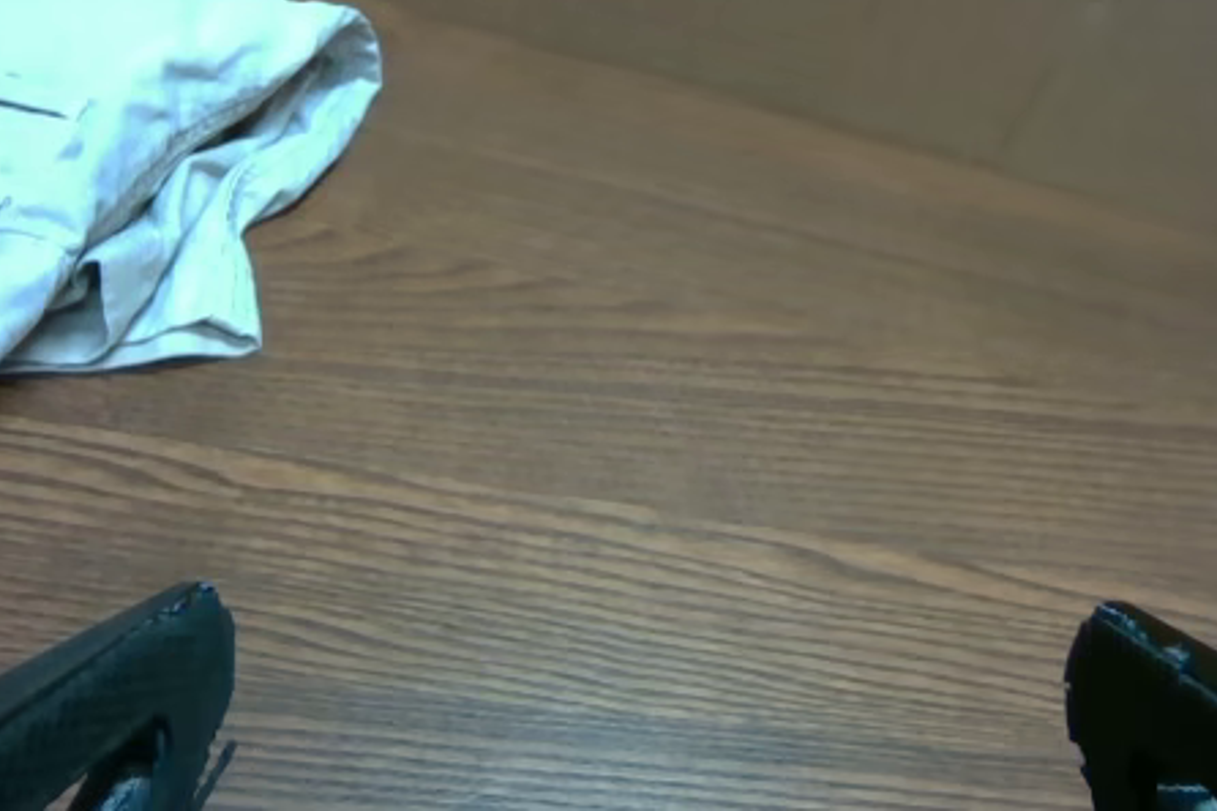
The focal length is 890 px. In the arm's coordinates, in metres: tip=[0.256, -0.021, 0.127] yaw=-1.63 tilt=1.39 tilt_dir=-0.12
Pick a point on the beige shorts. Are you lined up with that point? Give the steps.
Beige shorts: pixel (4, 187)
Where the gripper would land, going straight down: below the picture
Gap right in the picture ≈ -0.167 m
Gap up in the picture ≈ 0.172 m
Picture right, in the arm's axes = (cos(yaw), sin(yaw)) = (cos(-1.63), sin(-1.63)) = (-0.059, -0.998)
Picture up, in the arm's axes = (-sin(yaw), cos(yaw)) = (0.998, -0.059)
Move = gap right · picture right + gap up · picture up = -0.167 · (-0.059, -0.998) + 0.172 · (0.998, -0.059) = (0.182, 0.157) m
Target = tip + move = (0.256, -0.021) + (0.182, 0.157) = (0.438, 0.136) m
Distance to move = √(0.182² + 0.157²) = 0.240 m
Lined up (within 0.02 m)? 0.240 ≥ 0.02, so no
